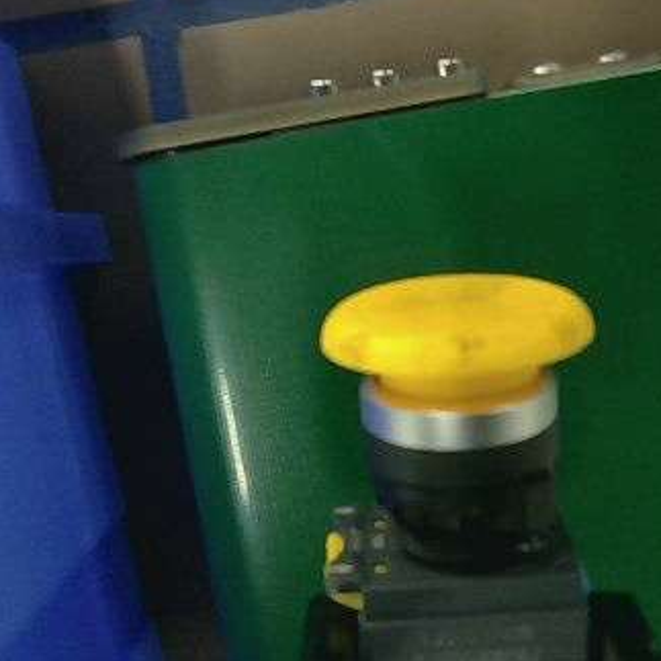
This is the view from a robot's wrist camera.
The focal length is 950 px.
**what length is the yellow button at pixel <447, 340>
Use mm. Leave out the unit.**
43

**Say the depth of the yellow button at pixel <447, 340>. Use mm. Leave out the unit.**
143

